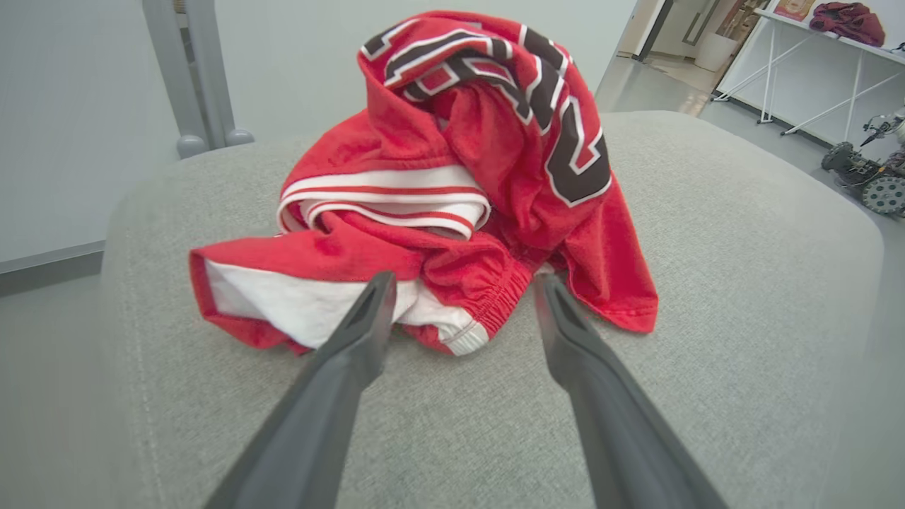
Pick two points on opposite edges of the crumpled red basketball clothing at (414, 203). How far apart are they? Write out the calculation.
Actual span ≈ 15.3 cm
Edge pixels: (393, 27), (431, 347)
Apparent span = √((431 − 393)² + (347 − 27)²) = 322 px
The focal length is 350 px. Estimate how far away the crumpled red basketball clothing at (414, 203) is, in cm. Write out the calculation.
Distance from the camera = focal length × actual span / apparent span = 350 × 15.3 / 322 = 16.6 cm
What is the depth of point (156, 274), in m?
0.225
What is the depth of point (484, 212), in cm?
19.0
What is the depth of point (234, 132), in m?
0.556
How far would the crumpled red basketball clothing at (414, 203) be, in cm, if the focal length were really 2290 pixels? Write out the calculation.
Distance from the camera = focal length × actual span / apparent span = 2290 × 15.3 / 322 = 108.8 cm
